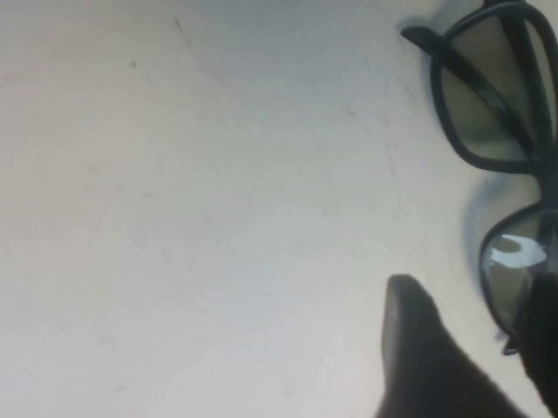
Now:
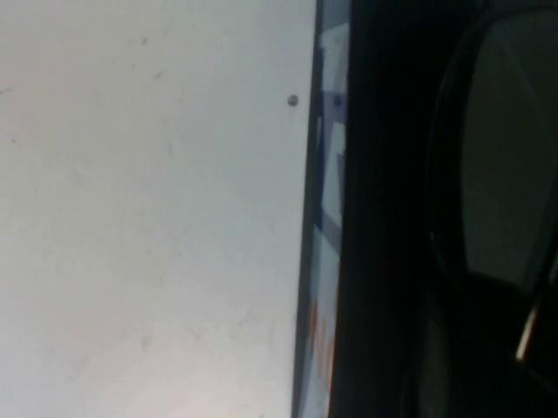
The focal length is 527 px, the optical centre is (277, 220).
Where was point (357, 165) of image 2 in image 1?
out of view
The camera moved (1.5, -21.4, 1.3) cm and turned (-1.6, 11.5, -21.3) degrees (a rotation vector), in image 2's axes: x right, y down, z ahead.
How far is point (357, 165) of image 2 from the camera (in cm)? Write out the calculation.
Match in image 1: out of view, so can't triangulate
Estimated depth ≈ 13.7 cm
